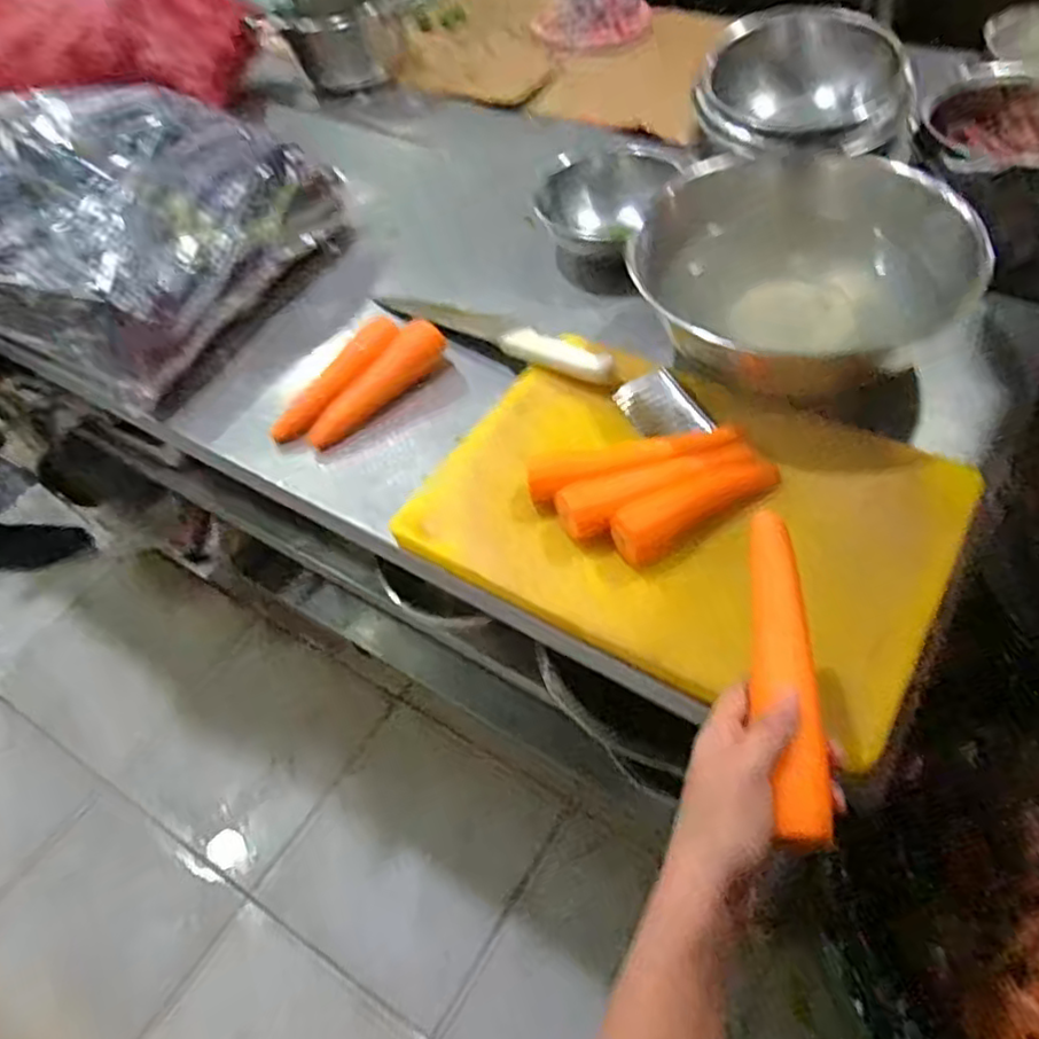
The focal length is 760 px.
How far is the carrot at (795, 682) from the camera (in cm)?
43.7
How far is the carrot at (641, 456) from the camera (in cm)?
68.6
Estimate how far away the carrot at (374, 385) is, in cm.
82.1
